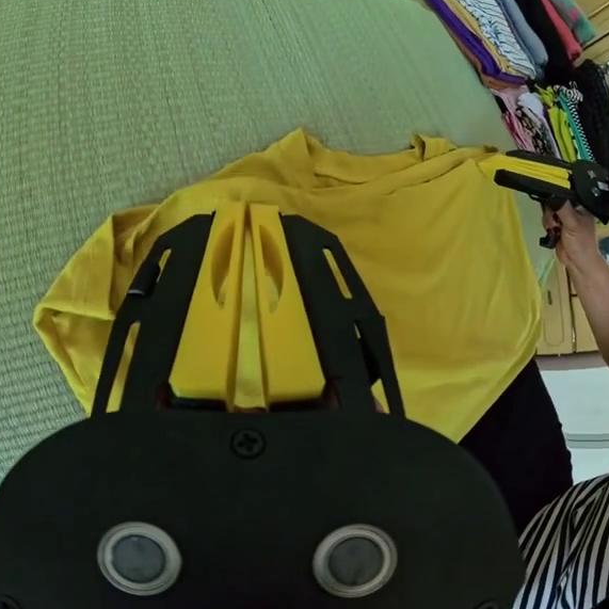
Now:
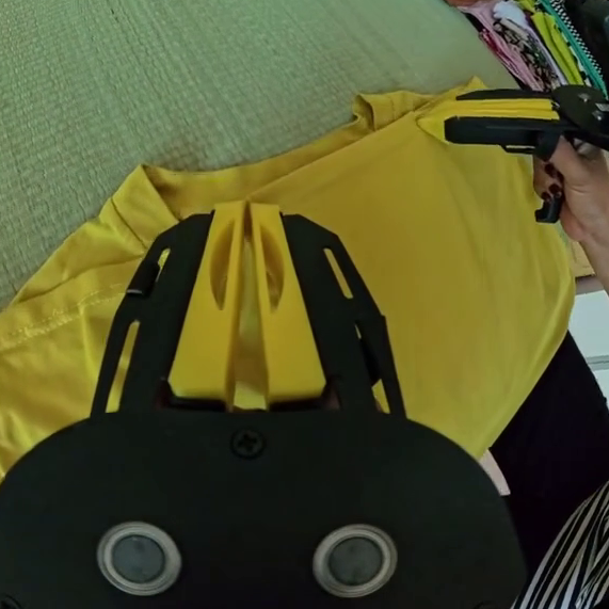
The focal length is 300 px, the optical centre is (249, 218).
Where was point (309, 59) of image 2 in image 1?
[389, 101]
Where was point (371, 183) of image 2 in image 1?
[419, 194]
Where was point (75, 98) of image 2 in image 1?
[245, 73]
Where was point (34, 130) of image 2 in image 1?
[214, 83]
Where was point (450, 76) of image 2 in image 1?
[477, 139]
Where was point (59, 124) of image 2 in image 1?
[233, 86]
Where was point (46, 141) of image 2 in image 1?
[223, 94]
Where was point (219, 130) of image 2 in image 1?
[336, 130]
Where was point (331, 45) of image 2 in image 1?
[402, 96]
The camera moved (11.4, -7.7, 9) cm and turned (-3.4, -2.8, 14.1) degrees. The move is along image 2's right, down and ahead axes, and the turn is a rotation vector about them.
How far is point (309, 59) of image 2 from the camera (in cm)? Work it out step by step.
In image 1: (389, 101)
Lens distortion: too large to triangulate
Depth ≈ 29.8 cm
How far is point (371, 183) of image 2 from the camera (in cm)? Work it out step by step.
In image 1: (419, 194)
Lens distortion: too large to triangulate
Depth ≈ 25.4 cm
